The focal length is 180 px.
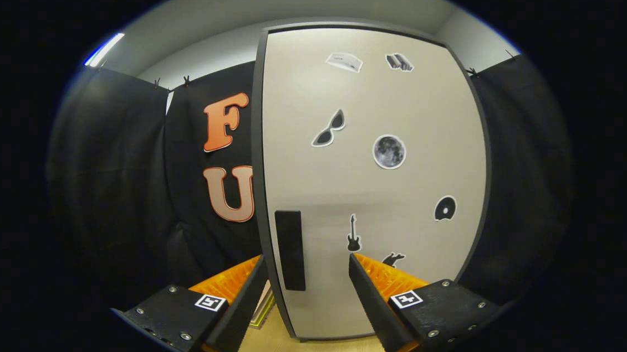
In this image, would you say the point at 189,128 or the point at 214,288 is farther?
the point at 189,128

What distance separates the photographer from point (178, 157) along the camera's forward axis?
2.508ft

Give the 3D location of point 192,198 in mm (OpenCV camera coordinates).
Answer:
(-625, 131, 784)

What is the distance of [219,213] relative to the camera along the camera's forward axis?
779mm

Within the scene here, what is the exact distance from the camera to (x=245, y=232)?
0.773 metres

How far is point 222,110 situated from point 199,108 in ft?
0.573

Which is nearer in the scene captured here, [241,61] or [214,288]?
[214,288]

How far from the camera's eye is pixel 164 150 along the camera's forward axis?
749 millimetres

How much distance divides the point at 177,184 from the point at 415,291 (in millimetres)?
1040

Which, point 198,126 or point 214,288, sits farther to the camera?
point 198,126

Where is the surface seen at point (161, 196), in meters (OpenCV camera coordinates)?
(-0.794, 0.116, 0.698)

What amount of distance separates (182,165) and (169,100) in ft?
1.765

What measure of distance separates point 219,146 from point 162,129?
46.4 cm

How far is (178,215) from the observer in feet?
2.494

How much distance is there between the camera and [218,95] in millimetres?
754

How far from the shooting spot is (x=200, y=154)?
0.773 metres

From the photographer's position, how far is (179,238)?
2.372 feet
